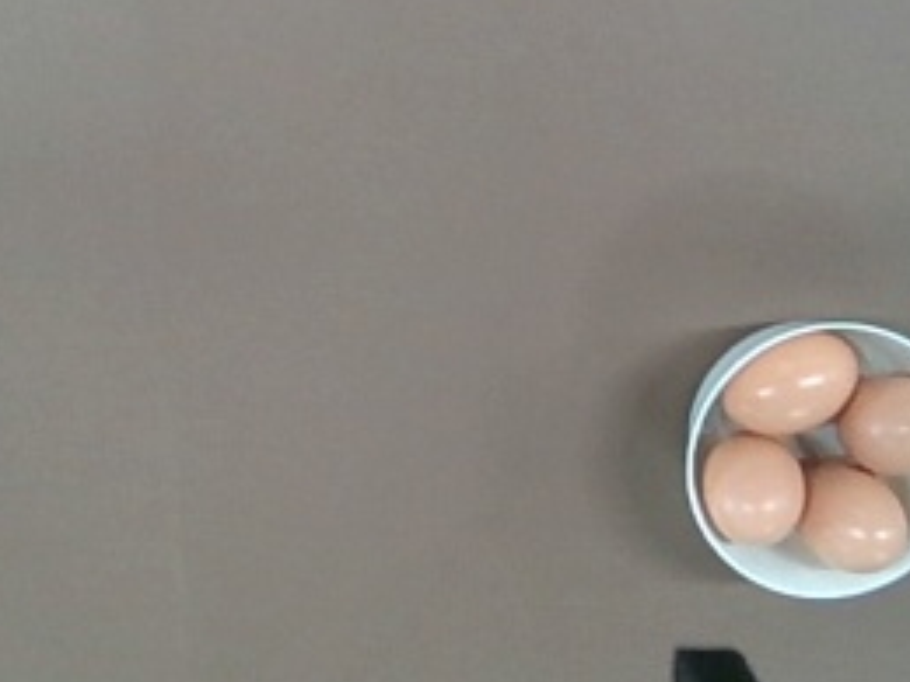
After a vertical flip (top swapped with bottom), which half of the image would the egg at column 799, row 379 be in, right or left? right
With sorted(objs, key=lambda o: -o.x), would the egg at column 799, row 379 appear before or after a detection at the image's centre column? before
